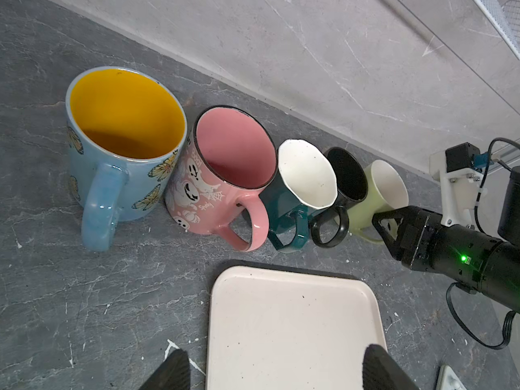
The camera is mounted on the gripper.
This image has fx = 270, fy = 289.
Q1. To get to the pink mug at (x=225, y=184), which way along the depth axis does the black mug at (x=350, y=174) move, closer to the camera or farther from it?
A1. Closer

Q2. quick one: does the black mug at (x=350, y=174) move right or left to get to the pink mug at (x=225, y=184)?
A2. Left

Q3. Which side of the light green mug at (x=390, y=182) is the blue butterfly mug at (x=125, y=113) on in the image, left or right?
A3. Left

